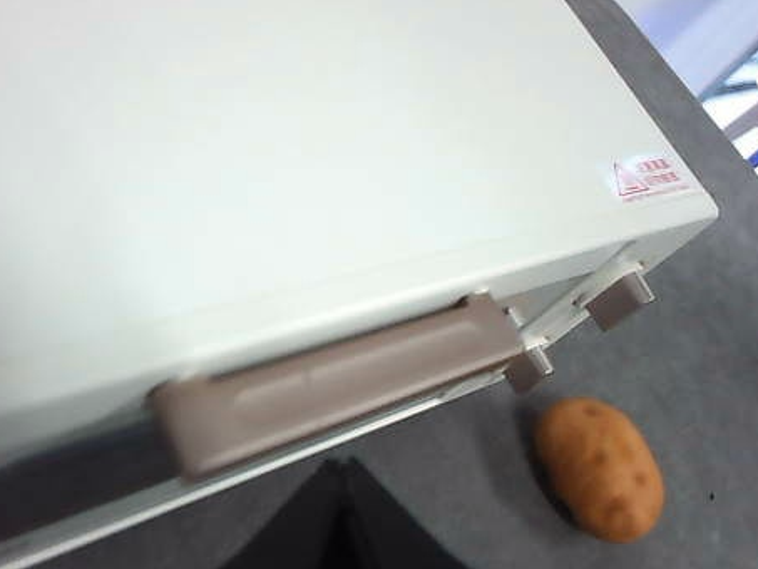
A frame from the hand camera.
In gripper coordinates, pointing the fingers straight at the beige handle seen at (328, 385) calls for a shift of 0.5 centimeters left and 2.7 centimeters down.
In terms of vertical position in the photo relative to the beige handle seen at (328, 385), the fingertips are further down.
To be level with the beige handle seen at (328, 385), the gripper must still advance 10.8 centimeters.
